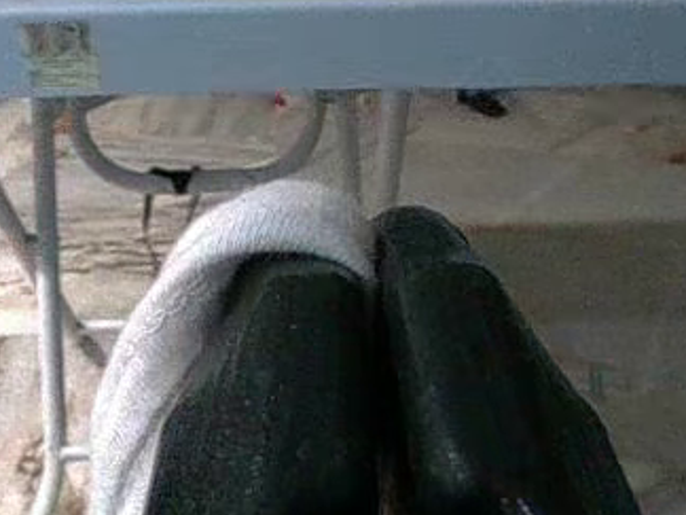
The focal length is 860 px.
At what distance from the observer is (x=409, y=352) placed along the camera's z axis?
69 millimetres

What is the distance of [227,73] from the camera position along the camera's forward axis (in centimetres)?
41.4

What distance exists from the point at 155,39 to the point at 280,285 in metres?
0.356

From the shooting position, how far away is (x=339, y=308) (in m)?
0.073

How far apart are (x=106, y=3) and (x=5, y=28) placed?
0.050 metres

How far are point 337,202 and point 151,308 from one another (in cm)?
2.2

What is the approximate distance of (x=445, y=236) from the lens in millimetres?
88

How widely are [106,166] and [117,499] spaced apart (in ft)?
2.887

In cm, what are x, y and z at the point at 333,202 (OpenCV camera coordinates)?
(-0.1, -0.6, 9.1)

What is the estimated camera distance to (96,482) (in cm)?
8.3

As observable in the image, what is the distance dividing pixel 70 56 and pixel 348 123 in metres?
0.530

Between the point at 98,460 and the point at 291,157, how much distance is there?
0.871 meters

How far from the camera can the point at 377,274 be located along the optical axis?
0.278ft

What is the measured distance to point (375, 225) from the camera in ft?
0.309

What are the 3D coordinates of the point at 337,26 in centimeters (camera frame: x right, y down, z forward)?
(-0.3, -10.9, 40.4)

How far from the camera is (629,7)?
0.402 m

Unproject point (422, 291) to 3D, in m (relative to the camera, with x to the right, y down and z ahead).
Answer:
(0.007, 0.003, 0.075)

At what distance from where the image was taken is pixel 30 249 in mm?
922
